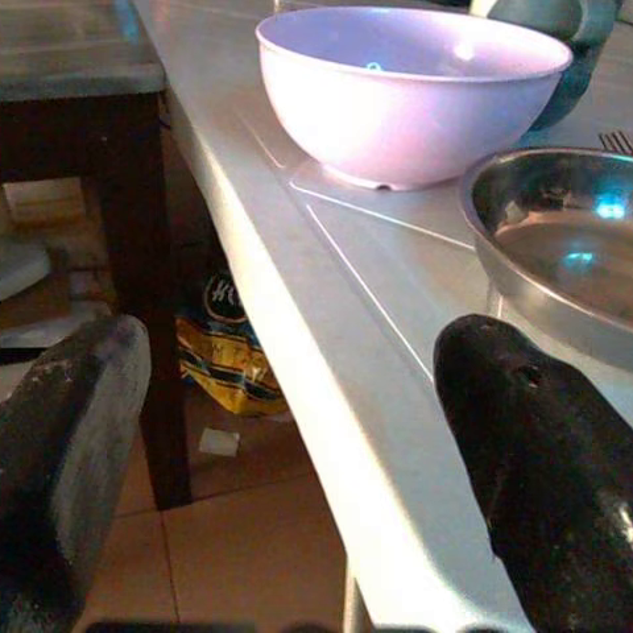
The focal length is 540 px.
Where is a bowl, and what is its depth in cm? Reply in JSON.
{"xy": [414, 86], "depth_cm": 21.3}
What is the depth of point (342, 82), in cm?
22.1
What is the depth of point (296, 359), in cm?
20.0
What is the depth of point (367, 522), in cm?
15.3
